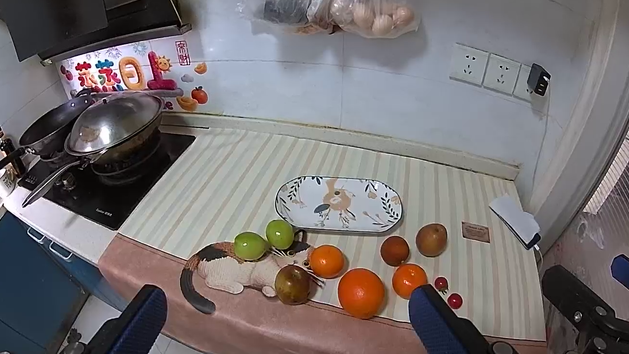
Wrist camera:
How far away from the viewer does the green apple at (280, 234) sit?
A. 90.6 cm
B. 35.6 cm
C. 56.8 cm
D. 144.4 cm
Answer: C
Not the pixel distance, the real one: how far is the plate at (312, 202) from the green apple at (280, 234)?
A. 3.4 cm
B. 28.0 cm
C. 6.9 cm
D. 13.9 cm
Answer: D
